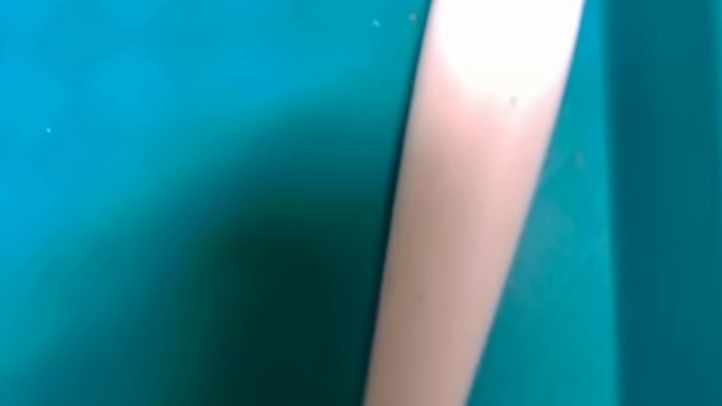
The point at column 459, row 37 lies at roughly 0.104m from the camera.
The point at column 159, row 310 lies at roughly 0.103m from the camera.
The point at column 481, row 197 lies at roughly 0.101m from the camera.
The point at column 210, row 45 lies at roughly 0.108m from the camera.
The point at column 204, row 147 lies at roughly 0.106m from the camera.
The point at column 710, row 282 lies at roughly 0.085m from the camera.
